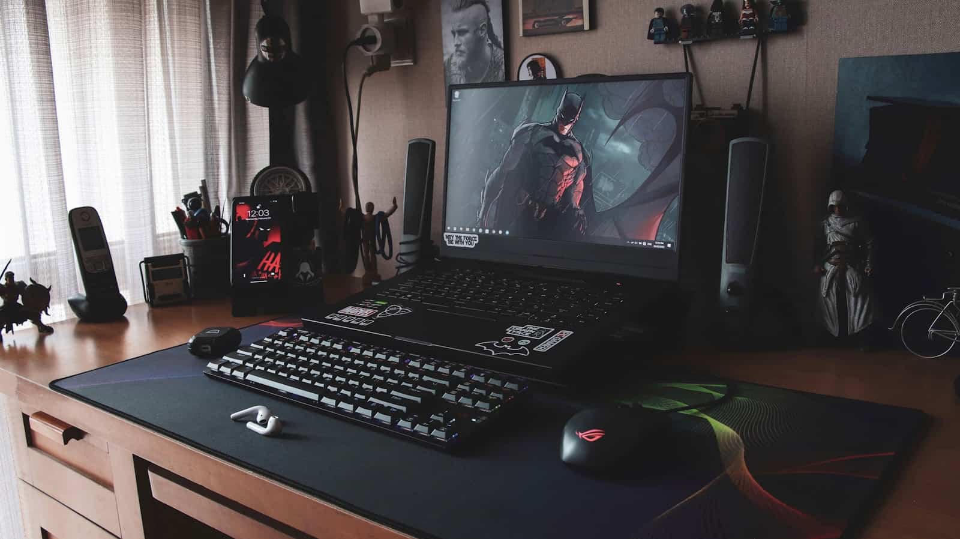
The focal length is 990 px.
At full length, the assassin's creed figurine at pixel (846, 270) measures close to 0.159 m.
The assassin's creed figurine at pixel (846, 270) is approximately 0.066 m in width.
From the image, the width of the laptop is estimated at 0.343 m.
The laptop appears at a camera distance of 1.221 m.
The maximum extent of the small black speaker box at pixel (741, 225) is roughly 0.211 m.
